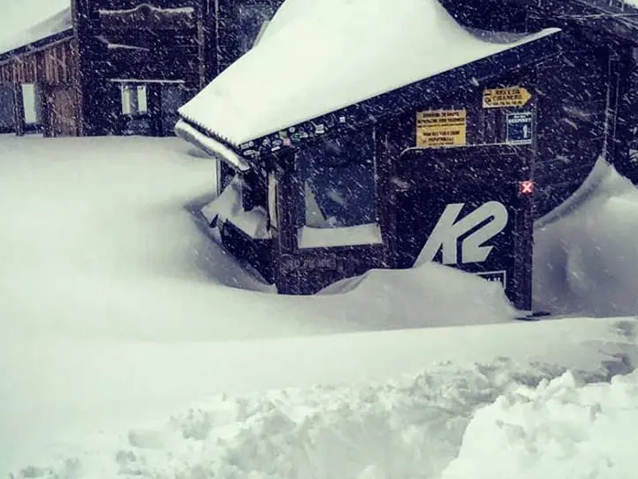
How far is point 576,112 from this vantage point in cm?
1437

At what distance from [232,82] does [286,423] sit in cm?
985

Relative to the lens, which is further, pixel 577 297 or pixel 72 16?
pixel 72 16

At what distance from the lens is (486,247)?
37.5 ft

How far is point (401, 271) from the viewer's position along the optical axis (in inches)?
422

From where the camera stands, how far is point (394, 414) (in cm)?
496

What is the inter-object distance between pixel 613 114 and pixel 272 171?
25.6 ft

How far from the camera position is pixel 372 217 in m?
11.2

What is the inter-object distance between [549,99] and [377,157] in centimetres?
513

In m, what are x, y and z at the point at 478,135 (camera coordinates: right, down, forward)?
(2.39, -1.57, 10.91)

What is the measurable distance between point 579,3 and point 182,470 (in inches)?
458

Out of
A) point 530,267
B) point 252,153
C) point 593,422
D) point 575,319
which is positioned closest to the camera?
point 593,422

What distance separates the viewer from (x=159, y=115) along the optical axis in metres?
23.3

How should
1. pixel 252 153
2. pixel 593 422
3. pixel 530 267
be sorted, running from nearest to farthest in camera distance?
pixel 593 422
pixel 252 153
pixel 530 267

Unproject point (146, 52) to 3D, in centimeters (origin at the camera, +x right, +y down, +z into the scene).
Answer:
(-509, -552, 2194)

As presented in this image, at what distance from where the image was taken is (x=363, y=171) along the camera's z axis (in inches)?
438

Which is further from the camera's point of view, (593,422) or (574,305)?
(574,305)

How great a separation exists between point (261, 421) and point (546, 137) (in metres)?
11.0

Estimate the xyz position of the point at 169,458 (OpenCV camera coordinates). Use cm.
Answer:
(-90, 132, 447)

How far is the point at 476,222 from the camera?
37.0ft

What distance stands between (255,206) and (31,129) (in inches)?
583

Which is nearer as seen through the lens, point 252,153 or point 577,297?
point 252,153

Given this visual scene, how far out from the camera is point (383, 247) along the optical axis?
10.9 metres
